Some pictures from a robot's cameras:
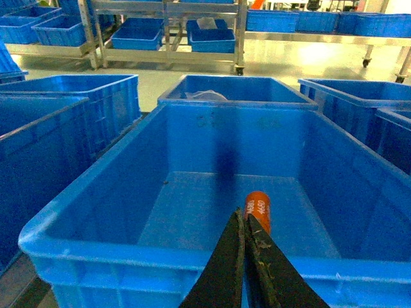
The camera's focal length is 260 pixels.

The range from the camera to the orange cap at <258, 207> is 15.9 inches.
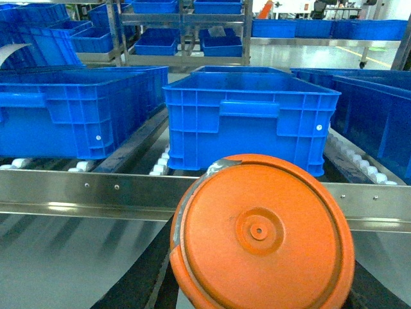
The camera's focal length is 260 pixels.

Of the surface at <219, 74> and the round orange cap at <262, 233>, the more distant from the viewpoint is the surface at <219, 74>.
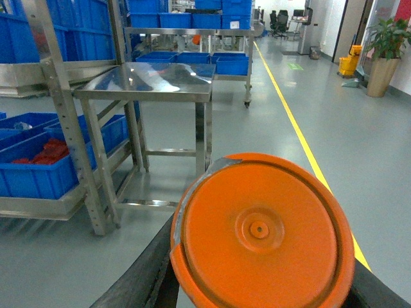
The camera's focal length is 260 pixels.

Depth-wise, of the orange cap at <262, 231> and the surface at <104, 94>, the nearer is the orange cap at <262, 231>.
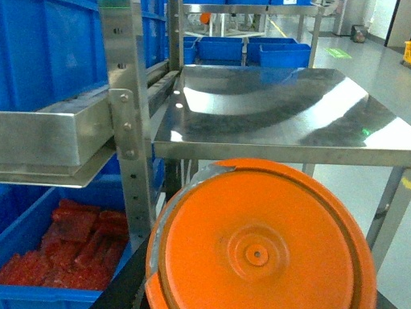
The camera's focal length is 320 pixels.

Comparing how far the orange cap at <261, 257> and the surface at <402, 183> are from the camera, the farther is the surface at <402, 183>.
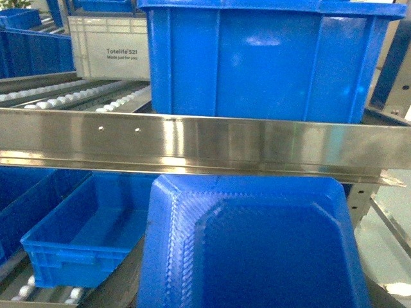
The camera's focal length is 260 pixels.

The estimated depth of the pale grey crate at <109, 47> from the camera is 38.5 inches.
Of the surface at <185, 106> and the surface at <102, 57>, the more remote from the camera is the surface at <102, 57>.
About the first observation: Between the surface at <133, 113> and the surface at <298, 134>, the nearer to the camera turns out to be the surface at <298, 134>.
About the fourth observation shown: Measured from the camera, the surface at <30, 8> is 17.2 inches away.
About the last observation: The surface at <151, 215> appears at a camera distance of 3.1 inches.
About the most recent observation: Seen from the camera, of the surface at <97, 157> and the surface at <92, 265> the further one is the surface at <92, 265>.
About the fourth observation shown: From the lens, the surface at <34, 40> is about 17.7 inches away.
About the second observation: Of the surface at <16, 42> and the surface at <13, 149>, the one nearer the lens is the surface at <13, 149>.
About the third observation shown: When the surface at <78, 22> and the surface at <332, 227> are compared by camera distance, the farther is the surface at <78, 22>.
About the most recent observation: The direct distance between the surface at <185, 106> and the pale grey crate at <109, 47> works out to 30.0 inches.
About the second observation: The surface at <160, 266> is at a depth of 2.5 inches.
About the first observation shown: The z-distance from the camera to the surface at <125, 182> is 12.4 inches.
